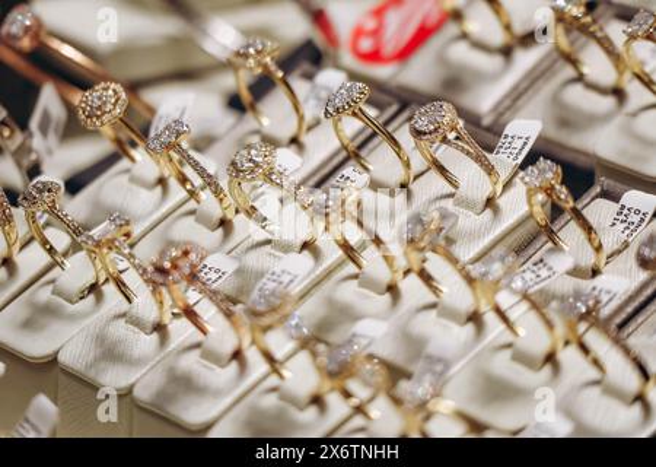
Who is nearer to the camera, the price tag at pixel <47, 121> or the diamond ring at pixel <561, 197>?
the diamond ring
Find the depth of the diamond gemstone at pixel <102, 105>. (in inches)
~18.7 in
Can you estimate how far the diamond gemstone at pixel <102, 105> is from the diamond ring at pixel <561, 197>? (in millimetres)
~92 mm
